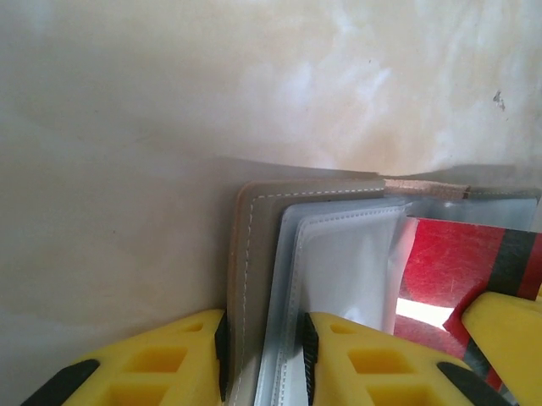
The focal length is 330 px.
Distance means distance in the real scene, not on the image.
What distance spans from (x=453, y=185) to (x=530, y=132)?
0.230 feet

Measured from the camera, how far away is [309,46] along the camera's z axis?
0.08 meters

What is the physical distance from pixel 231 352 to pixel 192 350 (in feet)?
0.08

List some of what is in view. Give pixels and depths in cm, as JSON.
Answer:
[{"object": "card holder", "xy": [254, 254], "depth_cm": 8.4}]

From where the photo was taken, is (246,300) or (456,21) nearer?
(246,300)

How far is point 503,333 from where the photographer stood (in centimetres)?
11.0

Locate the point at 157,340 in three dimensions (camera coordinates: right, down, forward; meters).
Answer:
(-0.023, 0.029, 0.072)

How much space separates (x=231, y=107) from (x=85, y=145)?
32mm

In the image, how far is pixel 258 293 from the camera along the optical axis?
8.7 cm

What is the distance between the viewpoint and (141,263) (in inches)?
2.99

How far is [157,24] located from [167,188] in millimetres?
33

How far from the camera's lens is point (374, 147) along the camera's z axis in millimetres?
107

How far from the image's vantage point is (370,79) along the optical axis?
0.10m

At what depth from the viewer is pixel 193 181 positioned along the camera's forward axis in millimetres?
78

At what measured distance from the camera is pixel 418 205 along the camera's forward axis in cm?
12.5

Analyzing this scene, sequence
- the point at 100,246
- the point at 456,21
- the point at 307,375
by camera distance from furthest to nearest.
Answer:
the point at 456,21 → the point at 307,375 → the point at 100,246

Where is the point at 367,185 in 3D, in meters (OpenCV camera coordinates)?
(0.032, -0.006, 0.104)

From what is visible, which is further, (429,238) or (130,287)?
(429,238)
